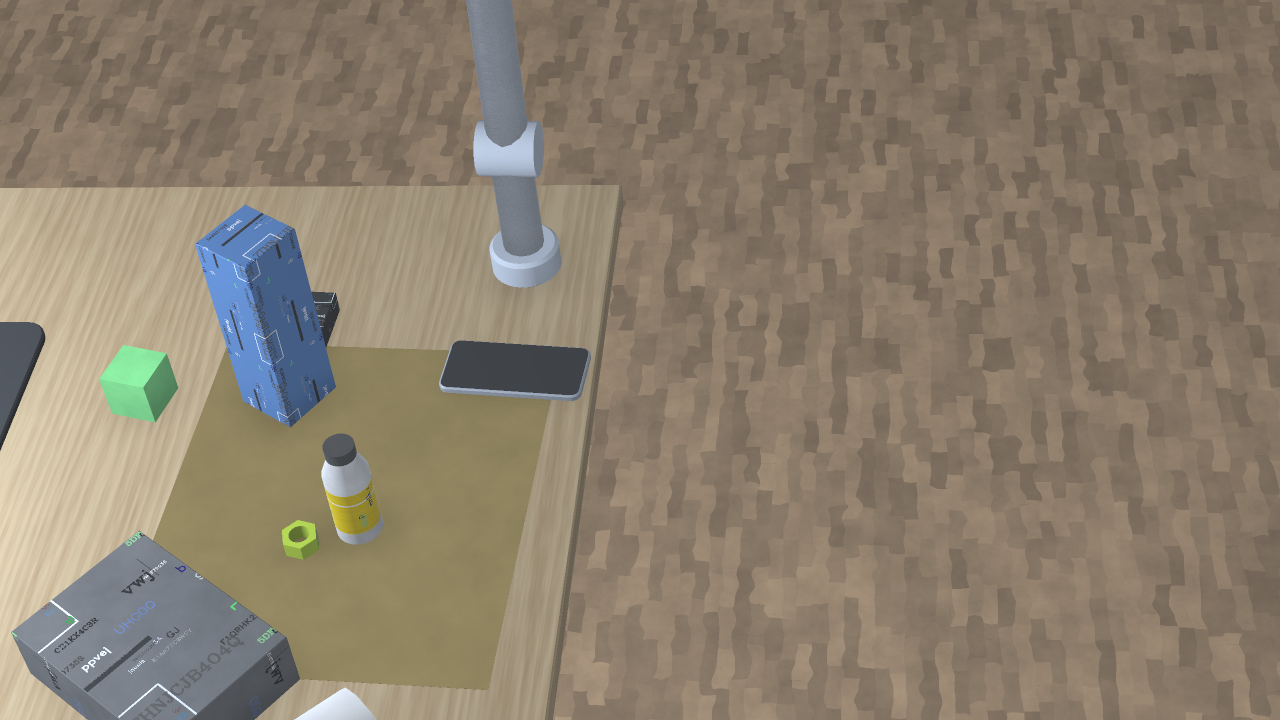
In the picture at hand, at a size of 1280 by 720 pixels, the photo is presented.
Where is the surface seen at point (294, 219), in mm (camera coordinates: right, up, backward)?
(-394, 160, -2294)

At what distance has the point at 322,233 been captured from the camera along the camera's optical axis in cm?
227.3

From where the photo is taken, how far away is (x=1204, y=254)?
3.348 metres

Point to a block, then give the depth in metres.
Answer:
[139,383], 2.047 metres

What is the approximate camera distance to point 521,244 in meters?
2.154

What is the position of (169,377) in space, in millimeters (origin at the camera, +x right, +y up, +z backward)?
(-489, -18, -2090)

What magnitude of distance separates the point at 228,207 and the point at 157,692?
73.5 centimetres

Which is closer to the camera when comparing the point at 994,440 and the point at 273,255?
the point at 273,255

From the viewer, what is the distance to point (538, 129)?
6.829ft

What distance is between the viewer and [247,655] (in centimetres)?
177.3

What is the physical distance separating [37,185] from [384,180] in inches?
25.73

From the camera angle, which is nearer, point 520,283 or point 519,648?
point 519,648

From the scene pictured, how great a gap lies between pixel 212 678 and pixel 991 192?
2.082m

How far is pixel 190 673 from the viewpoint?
1764 mm

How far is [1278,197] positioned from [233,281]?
2118 mm

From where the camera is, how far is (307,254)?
7.378ft

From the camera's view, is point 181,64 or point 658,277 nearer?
point 658,277

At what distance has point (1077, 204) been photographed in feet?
11.356

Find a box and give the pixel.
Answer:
[154, 643]
